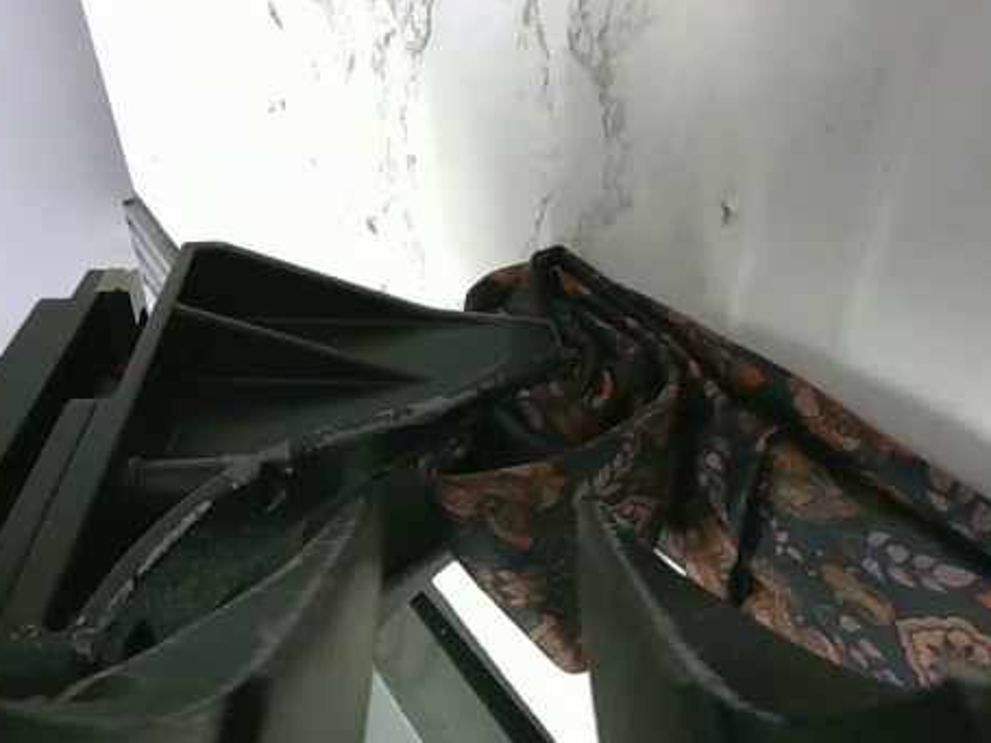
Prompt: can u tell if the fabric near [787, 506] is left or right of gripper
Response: The fabric near [787, 506]? right.

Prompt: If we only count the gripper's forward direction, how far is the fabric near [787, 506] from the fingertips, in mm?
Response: 5 millimeters or so.

